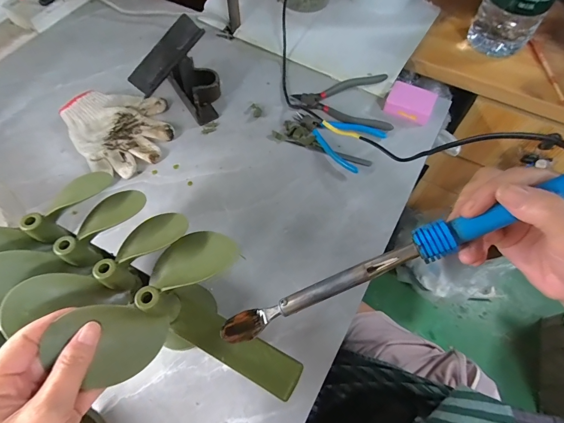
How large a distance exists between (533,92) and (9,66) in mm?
997

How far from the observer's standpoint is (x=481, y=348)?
1.052m

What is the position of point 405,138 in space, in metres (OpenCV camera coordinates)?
(0.213, -0.125, 0.537)

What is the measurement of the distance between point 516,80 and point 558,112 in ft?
0.299

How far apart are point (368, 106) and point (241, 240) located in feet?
1.085

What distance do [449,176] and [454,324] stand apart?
581 millimetres

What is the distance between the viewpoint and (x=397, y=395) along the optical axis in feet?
1.401

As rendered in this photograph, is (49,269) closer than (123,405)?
Yes

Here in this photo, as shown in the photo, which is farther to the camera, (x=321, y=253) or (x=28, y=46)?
(x=28, y=46)

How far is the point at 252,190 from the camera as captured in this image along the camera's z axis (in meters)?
0.476

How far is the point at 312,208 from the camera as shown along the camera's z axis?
1.524 ft

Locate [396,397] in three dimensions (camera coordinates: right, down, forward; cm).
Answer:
(15.6, 25.2, 42.6)

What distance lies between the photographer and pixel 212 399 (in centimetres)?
35.5

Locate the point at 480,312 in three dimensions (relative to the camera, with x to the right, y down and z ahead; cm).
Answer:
(69.0, 35.2, 107.7)

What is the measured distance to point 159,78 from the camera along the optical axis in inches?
19.94

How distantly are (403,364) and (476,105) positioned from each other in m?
0.497

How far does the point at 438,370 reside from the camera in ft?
1.516

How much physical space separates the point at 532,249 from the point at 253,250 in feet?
0.995

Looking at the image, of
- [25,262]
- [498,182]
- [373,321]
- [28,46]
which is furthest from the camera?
[28,46]

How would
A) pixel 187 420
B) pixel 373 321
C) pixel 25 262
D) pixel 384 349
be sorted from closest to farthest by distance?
1. pixel 25 262
2. pixel 187 420
3. pixel 384 349
4. pixel 373 321

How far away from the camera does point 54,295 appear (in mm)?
271

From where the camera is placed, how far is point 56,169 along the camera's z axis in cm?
52.2

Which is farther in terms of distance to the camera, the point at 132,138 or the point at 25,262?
the point at 132,138
